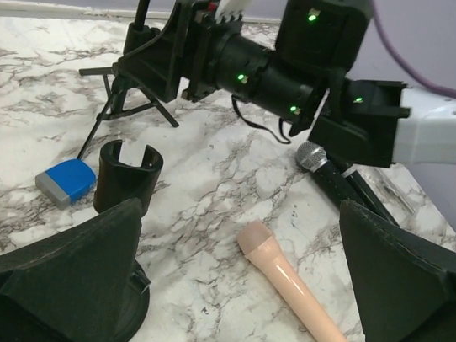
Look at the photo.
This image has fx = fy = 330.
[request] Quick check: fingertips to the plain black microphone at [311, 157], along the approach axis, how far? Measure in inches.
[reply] 12 in
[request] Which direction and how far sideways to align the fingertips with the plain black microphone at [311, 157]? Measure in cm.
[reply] 10 cm right
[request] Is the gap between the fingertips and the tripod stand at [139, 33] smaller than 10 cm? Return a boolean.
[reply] false
